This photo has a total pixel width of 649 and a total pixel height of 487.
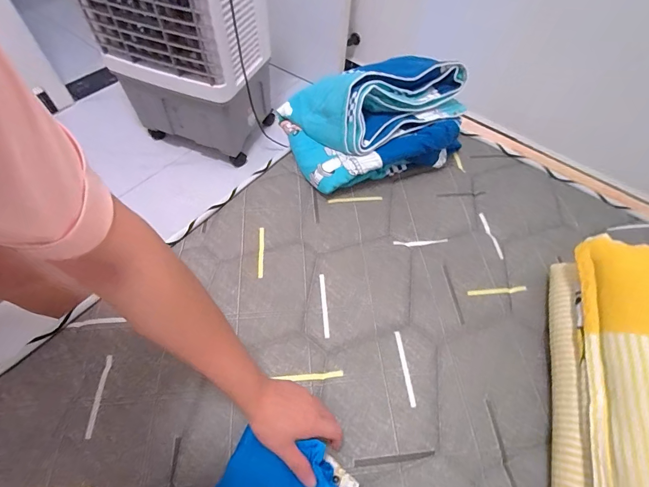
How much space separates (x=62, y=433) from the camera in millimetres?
442

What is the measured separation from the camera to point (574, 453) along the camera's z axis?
40.6 centimetres

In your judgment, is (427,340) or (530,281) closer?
(427,340)

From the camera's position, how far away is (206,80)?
100.3cm

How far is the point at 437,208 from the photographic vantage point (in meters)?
0.679

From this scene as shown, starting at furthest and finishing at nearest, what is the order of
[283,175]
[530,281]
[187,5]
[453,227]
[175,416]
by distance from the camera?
[187,5] → [283,175] → [453,227] → [530,281] → [175,416]

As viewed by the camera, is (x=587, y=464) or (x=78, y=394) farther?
(x=78, y=394)

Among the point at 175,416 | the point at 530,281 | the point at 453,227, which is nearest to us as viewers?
the point at 175,416

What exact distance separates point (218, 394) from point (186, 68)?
3.062 ft

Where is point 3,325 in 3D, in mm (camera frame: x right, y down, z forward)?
(-948, 242, 1005)

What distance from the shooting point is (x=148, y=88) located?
3.671 ft

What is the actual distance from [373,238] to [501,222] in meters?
0.253

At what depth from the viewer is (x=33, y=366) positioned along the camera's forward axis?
494 mm

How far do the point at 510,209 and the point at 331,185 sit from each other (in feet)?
1.175

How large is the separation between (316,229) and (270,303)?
0.166 m

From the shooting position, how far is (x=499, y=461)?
450 mm

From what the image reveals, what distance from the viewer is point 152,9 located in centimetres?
89.6

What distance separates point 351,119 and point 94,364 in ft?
1.922

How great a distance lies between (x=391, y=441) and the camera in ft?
1.481

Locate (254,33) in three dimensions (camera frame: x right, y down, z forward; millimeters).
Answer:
(-222, -667, 1081)

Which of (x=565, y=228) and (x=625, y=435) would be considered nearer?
(x=625, y=435)

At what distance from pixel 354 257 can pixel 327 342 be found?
6.35 inches

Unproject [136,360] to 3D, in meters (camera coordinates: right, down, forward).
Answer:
(-0.276, 0.172, 0.502)
